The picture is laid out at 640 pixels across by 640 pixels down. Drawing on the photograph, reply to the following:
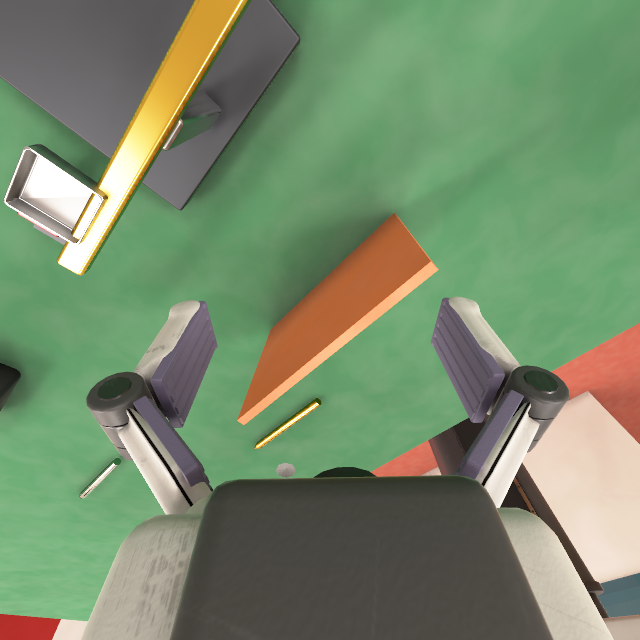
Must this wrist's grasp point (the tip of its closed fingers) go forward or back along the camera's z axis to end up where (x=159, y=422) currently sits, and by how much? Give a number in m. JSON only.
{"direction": "back", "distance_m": 0.055}

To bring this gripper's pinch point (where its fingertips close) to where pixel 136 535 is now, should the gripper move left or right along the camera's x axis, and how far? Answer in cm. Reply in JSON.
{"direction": "left", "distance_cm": 3.1}

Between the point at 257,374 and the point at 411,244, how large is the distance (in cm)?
15.0

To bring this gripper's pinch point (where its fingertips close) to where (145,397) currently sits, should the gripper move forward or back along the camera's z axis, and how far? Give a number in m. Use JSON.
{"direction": "back", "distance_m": 0.048}

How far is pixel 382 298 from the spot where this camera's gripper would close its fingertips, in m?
0.045

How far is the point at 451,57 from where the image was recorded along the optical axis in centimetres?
20.3

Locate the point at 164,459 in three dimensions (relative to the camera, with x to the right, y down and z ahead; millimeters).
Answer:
(-36, 33, 73)

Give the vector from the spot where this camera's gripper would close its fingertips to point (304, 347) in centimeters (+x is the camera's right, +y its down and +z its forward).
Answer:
(-1.2, 1.8, 7.2)

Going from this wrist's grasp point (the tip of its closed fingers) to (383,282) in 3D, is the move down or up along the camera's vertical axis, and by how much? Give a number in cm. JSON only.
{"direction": "up", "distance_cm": 2.2}

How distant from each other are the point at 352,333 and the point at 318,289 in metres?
0.111

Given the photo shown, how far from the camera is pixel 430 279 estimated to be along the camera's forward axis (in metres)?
0.302

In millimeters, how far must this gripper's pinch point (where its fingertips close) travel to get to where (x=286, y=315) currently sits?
174

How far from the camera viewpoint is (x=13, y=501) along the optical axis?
490 mm

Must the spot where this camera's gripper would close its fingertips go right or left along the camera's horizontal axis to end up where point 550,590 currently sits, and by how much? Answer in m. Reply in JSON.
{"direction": "right", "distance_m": 0.030}

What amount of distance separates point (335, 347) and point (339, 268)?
11.0 cm

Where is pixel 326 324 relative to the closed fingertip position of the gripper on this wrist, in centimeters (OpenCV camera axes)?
(0.2, 0.2, 6.9)

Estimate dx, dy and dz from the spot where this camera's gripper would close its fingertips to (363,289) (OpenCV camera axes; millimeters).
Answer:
(25, -20, 59)

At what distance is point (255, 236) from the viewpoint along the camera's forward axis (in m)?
0.264

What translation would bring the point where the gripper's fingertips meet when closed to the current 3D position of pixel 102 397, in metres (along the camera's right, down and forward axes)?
(-0.062, 0.021, -0.050)

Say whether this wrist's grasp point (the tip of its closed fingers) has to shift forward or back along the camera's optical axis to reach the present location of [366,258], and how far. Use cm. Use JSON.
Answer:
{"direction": "forward", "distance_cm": 9.6}
